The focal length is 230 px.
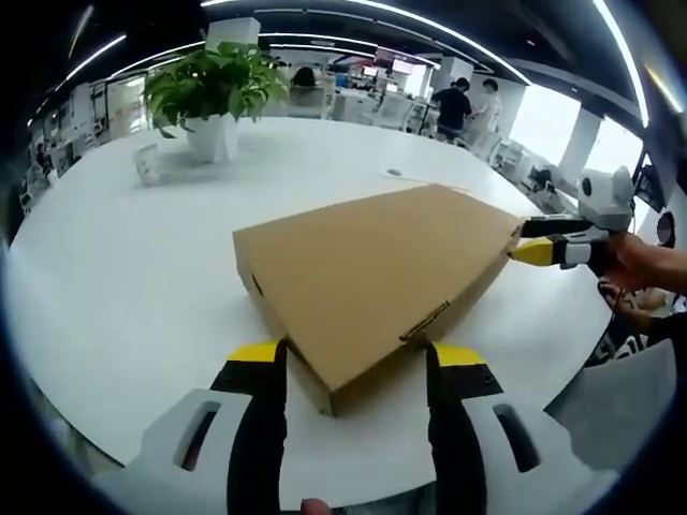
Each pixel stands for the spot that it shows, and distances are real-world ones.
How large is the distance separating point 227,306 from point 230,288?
0.081 ft

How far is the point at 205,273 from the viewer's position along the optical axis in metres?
0.238

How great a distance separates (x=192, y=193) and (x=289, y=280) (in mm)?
378

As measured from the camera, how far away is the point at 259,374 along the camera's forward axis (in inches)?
3.03

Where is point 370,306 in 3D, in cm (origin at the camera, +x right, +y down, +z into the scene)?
(0.9, 2.9, 11.2)

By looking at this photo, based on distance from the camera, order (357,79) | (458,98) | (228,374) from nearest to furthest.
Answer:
(228,374)
(458,98)
(357,79)

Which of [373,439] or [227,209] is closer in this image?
[373,439]

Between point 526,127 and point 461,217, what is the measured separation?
6.036 meters

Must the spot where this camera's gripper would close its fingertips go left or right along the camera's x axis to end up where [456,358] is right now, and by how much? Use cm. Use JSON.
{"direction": "right", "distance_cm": 5.0}

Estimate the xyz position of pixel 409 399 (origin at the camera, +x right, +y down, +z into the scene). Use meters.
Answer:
(0.054, 0.144, 0.178)

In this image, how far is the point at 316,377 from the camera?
0.087 m

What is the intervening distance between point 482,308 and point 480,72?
759.6 cm

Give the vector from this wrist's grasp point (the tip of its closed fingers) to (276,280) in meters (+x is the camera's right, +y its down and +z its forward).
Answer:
(-0.042, -0.032, 0.002)

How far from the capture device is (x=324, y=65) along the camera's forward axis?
484.3 centimetres

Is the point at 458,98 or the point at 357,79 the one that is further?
the point at 357,79

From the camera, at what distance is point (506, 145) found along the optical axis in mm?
3672

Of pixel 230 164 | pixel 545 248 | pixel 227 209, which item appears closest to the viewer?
pixel 545 248

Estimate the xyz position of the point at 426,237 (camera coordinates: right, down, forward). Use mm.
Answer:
(56, -9, 169)

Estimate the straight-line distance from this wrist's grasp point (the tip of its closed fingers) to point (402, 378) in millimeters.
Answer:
116

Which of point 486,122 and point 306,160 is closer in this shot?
point 306,160

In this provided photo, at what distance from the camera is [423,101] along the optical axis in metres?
3.345

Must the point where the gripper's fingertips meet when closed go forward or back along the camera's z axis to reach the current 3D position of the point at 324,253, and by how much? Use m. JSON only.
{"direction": "forward", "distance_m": 0.020}

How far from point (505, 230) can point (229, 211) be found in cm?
38.8

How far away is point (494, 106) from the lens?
7.989 feet

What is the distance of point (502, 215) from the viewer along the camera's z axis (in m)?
0.234

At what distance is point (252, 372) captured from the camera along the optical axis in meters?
0.078

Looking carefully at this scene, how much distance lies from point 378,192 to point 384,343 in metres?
0.402
